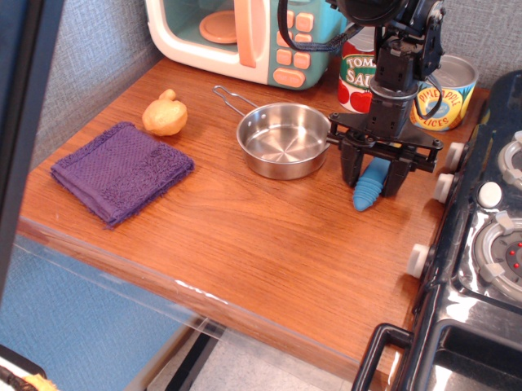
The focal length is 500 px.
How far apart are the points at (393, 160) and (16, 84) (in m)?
0.365
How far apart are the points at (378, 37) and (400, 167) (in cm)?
11.6
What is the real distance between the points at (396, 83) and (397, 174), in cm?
8.9
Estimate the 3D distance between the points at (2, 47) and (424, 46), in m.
0.310
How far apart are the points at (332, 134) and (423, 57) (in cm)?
11.9
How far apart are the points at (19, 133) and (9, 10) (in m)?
0.036
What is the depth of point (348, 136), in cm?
45.8
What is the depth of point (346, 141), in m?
0.455
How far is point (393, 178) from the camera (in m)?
0.454
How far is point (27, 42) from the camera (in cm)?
13.8
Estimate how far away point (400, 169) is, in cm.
44.3
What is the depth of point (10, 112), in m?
0.143
